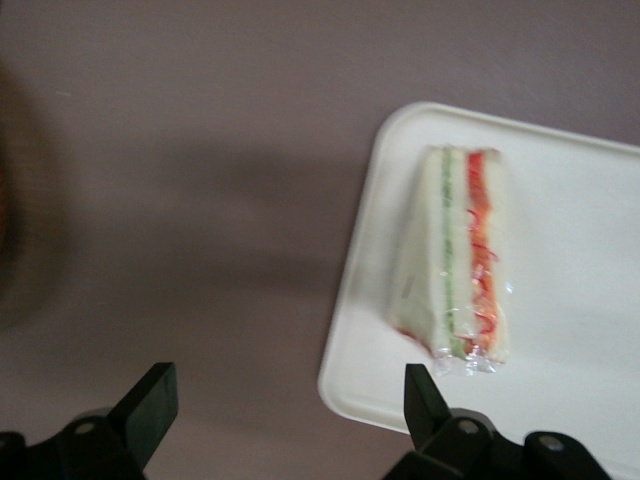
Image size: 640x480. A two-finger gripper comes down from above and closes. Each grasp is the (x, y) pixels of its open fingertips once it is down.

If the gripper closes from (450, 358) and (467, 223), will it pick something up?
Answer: No

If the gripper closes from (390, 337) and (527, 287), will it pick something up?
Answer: Yes

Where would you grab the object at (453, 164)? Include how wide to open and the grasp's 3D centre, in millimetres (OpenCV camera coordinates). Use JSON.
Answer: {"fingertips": [[386, 282], [533, 307]], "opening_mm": 89, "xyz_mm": [83, 30, 236]}

